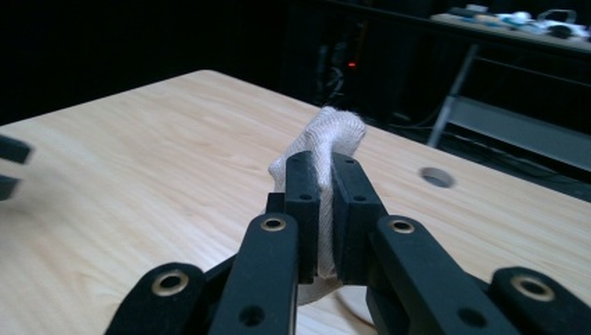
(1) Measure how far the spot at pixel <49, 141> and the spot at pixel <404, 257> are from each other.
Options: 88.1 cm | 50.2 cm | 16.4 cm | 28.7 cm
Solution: 50.2 cm
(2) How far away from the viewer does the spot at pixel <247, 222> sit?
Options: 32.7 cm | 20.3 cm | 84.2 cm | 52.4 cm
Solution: 32.7 cm
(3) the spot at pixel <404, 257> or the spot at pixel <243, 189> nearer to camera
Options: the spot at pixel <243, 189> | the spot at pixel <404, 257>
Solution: the spot at pixel <404, 257>
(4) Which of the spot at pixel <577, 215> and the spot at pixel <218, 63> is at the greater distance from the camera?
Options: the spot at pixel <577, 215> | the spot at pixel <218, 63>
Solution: the spot at pixel <218, 63>
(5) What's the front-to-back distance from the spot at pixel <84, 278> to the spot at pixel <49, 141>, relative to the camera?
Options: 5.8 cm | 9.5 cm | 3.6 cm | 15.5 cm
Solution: 15.5 cm
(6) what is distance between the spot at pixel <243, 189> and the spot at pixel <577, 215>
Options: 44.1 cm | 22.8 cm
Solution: 44.1 cm
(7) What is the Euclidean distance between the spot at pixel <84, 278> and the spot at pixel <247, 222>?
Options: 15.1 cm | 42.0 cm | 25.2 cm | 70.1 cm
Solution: 15.1 cm
